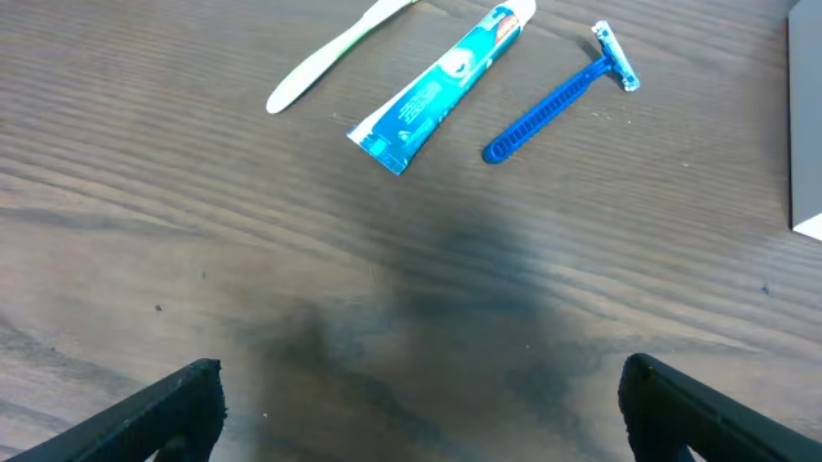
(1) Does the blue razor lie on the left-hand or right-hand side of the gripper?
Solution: Right.
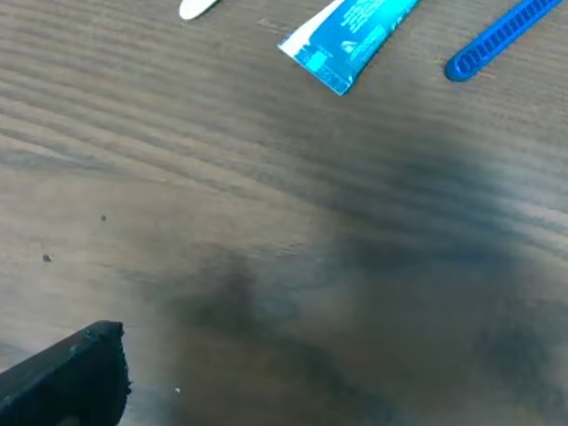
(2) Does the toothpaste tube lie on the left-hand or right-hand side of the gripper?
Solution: Left.
